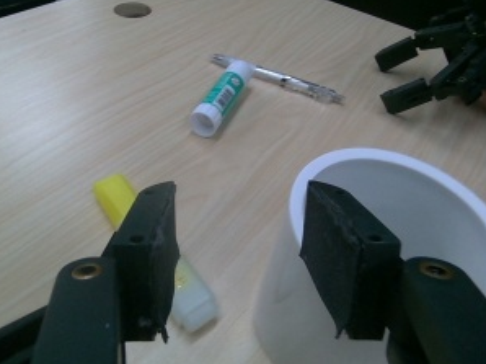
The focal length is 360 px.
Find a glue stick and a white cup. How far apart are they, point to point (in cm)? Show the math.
Glue stick: pixel (211, 111), depth ≈ 29.4 cm
White cup: pixel (446, 226), depth ≈ 15.4 cm
Difference in the image plane ≈ 12.9 cm
Depth difference = 29.4 − 15.4 = 14.0 cm
Total distance = √(difference in the image plane² + depth difference²) = √(12.9² + 14.0²) = 19.0 cm
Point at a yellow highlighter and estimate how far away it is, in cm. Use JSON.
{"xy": [193, 307], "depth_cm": 19.3}
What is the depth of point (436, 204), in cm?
15.5
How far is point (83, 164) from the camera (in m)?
0.279
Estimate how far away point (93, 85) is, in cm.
34.8
